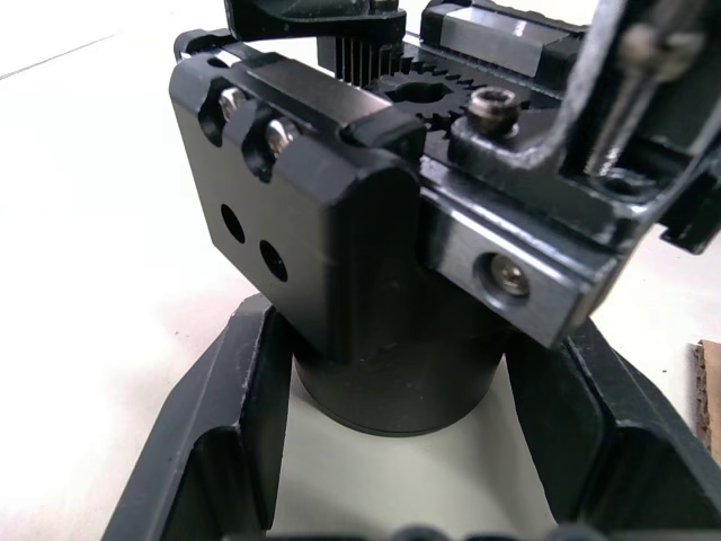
Question: Quick one: depth of the spot at (490, 356)? Use a full sentence.
Answer: The distance between the lens and the spot at (490, 356) is 0.076 m.

Question: Quick one: depth of the spot at (317, 461)? Use a full sentence.
Answer: The distance between the lens and the spot at (317, 461) is 0.086 m.

Question: Quick one: depth of the spot at (56, 307)? Use a full sentence.
Answer: The distance between the lens and the spot at (56, 307) is 0.111 m.

Question: Quick one: depth of the spot at (386, 522)? Use a full sentence.
Answer: The distance between the lens and the spot at (386, 522) is 0.079 m.

